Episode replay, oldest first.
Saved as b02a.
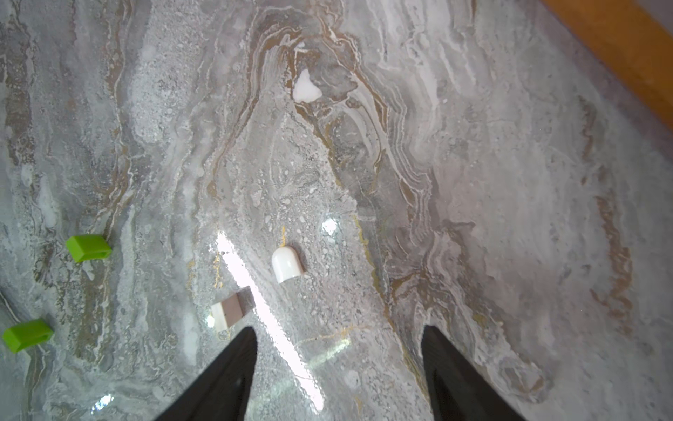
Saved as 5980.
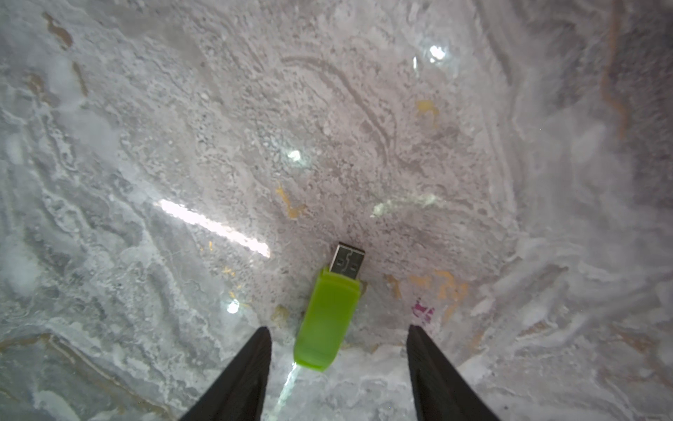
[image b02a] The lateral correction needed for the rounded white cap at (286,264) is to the left.
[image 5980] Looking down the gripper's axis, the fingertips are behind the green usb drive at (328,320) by 0.006 meters.
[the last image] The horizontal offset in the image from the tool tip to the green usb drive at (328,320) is 0.004 meters to the left.
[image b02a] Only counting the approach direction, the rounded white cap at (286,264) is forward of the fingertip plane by 0.054 meters.
